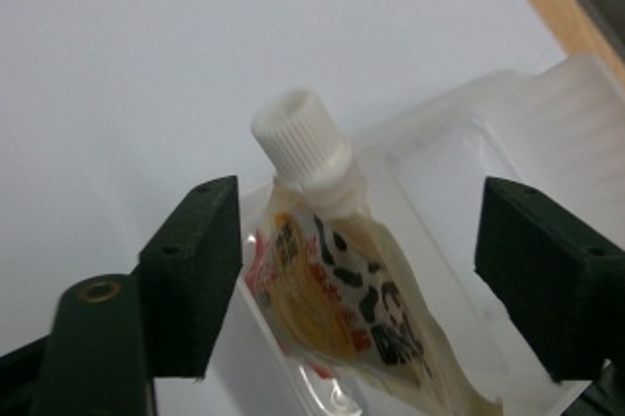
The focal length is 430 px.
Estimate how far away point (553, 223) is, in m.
0.077
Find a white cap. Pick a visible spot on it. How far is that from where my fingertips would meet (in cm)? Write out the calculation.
Where the fingertips would meet: pixel (356, 203), depth ≈ 11.2 cm
White cap: pixel (306, 146), depth ≈ 9.2 cm
Ahead = object depth − fingertip depth = 9.2 − 11.2 = -2.0 cm
Right of the fingertips ≈ -1.2 cm
Down from the fingertips ≈ -1.3 cm
Straight-line distance = √(ahead² + right² + down²) = √((-2.0)² + (-1.2)² + (-1.3)²) = 2.7 cm
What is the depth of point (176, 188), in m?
0.243
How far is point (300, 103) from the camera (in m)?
0.093
